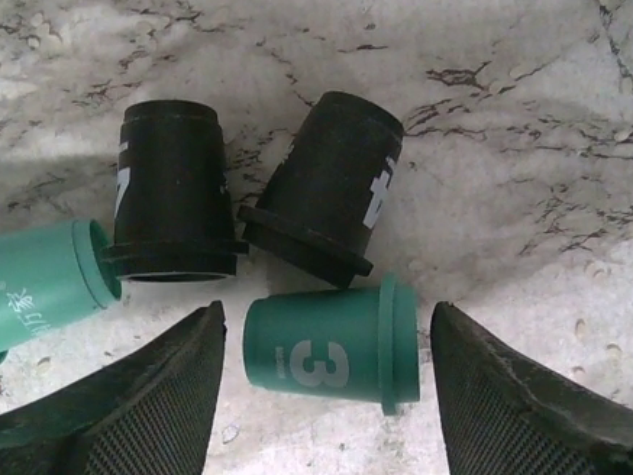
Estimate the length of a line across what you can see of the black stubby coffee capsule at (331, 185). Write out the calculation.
Real span ≈ 4.3 cm
Opposite edges: (293, 263), (373, 104)
Span in the image = sqrt((373 - 293)^2 + (263 - 104)^2) = 178 px
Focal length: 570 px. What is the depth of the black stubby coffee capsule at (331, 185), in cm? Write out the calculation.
Depth = focal length * real span / span in the image = 570 * 4.3 / 178 = 13.8 cm
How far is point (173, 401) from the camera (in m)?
0.101
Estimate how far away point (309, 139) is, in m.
0.137
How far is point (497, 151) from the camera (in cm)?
16.1
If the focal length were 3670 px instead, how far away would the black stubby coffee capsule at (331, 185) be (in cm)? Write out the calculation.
Depth = focal length * real span / span in the image = 3670 * 4.3 / 178 = 88.7 cm
